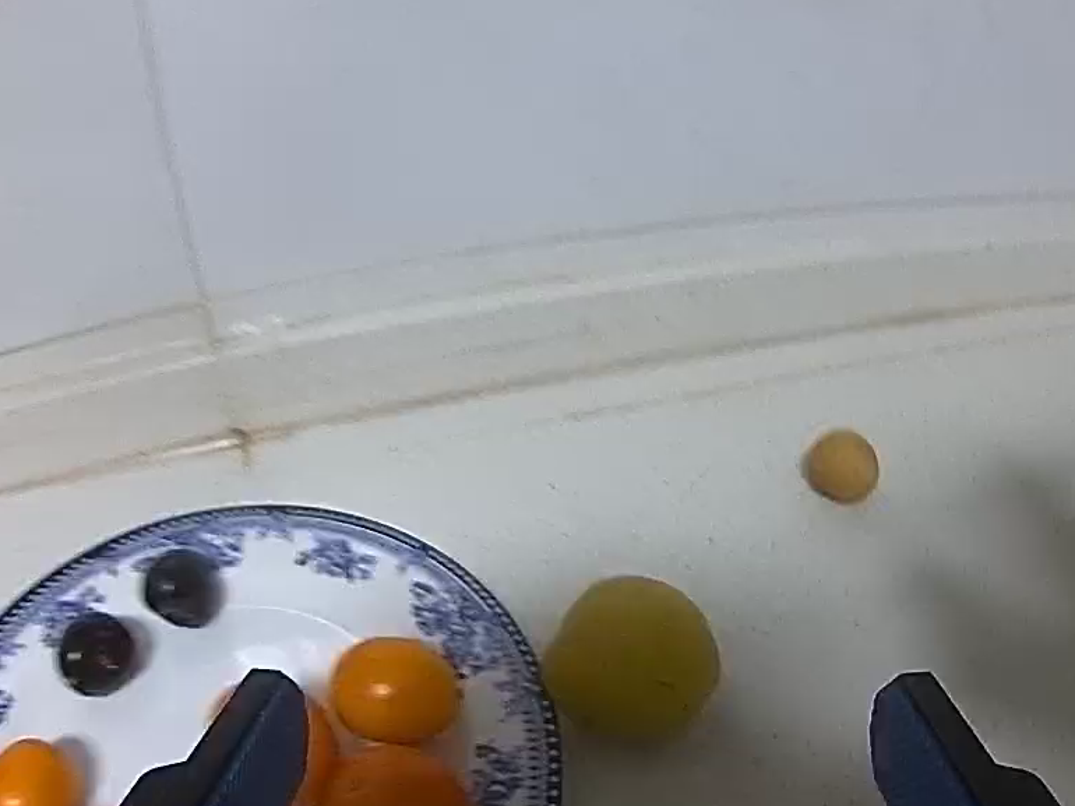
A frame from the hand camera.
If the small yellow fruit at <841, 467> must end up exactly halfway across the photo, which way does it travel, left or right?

left

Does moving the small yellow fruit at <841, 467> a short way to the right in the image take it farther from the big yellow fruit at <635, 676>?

yes

